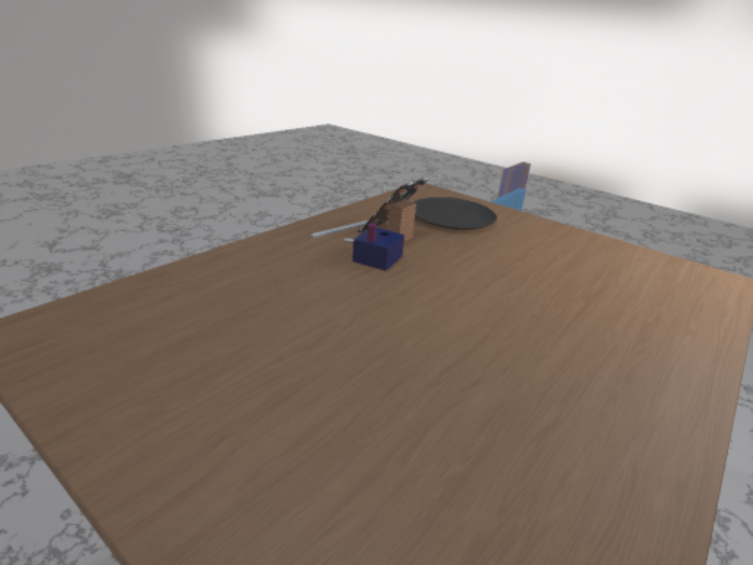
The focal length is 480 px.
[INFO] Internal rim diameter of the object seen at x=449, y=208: 0.256 metres
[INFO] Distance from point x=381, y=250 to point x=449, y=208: 0.504 metres
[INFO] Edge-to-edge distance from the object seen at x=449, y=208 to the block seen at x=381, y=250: 0.209 metres
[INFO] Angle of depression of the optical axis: 29°
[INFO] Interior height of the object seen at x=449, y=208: 0.018 metres
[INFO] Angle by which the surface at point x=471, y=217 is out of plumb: 88°
